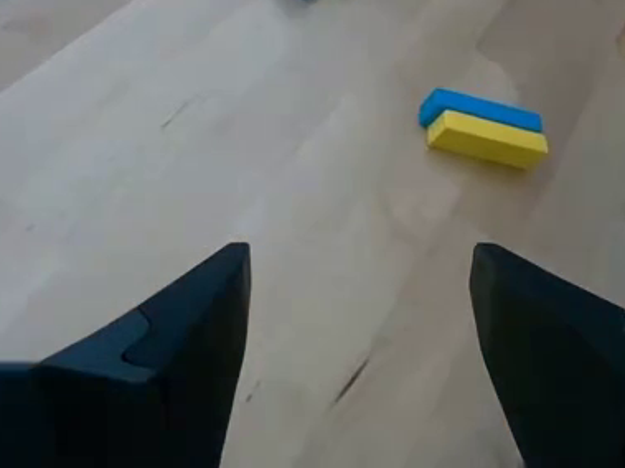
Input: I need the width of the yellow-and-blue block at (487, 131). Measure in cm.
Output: 3.6
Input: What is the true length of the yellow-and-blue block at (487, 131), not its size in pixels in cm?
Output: 8.2
